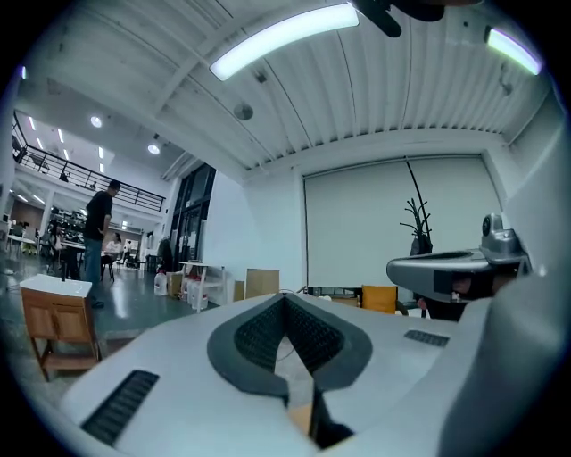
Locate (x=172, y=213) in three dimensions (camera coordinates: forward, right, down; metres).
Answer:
(4.964, -4.897, -0.612)

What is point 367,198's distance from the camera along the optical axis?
1825 millimetres

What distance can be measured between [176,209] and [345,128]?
258.90 inches

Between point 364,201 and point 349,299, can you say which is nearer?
point 349,299

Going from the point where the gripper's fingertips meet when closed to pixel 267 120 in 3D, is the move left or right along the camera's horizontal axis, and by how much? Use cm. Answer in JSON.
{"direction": "left", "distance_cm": 23.7}

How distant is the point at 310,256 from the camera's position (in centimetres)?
202.8

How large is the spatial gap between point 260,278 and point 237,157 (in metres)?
2.20

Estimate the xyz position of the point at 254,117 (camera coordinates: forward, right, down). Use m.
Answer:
(1.515, -0.394, -1.499)

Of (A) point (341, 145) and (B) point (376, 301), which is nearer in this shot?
(B) point (376, 301)

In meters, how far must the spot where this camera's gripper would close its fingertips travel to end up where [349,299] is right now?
1.66

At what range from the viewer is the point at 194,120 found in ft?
4.59

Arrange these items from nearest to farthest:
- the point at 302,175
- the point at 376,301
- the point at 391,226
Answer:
the point at 376,301
the point at 391,226
the point at 302,175

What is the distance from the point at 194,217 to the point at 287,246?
4.03 m

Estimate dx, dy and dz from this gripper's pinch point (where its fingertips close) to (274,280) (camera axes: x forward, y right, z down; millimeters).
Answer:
(1858, -152, 754)

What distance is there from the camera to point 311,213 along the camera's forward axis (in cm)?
218.1

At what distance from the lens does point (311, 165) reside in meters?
2.18

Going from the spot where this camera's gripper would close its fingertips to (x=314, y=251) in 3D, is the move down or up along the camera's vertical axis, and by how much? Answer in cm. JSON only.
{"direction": "down", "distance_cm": 30.9}

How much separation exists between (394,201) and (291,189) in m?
1.62

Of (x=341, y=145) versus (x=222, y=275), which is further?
(x=222, y=275)

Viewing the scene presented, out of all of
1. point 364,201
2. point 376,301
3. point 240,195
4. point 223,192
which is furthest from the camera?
point 223,192

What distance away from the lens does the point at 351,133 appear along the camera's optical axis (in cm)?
174.9

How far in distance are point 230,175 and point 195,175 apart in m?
3.80

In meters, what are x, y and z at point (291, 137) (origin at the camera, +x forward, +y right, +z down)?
(1.883, 0.117, -1.421)

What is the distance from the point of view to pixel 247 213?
2.55 metres

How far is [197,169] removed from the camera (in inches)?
186.27

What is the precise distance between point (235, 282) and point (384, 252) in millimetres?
2425

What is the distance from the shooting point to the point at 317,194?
2.22 metres
